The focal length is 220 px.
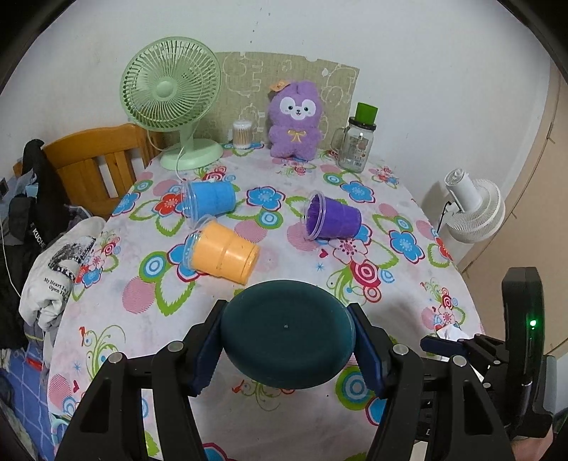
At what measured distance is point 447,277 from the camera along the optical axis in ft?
1.081

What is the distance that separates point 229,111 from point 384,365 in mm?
657

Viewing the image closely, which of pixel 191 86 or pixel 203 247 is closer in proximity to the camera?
pixel 203 247

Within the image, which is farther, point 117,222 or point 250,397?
point 117,222

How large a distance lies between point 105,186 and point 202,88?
2.041 feet

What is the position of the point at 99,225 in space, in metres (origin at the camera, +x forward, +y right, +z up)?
(0.490, -0.578, 0.069)

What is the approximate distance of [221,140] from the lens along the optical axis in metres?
0.585

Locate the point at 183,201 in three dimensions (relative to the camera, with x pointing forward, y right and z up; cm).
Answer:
(36.9, -19.1, 8.6)

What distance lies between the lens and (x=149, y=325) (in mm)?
223

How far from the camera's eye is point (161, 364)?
0.064 m

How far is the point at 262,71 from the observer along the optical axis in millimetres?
441

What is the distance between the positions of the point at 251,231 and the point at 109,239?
267 millimetres

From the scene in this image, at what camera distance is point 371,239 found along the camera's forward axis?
365 mm

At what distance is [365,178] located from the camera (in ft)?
1.739

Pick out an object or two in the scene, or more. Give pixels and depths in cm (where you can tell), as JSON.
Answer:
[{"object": "dark teal cup", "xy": [288, 337], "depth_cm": 8.7}, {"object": "purple plush toy", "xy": [295, 121], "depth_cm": 47.4}, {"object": "wooden chair", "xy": [92, 163]}, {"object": "orange cup", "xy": [224, 254], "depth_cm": 24.5}, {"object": "white fan", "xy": [472, 209], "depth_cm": 56.9}, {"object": "flowered tablecloth", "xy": [284, 255], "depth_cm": 32.4}]

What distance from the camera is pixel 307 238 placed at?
1.144 ft

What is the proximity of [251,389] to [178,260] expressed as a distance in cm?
20.6

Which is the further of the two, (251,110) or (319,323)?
(251,110)
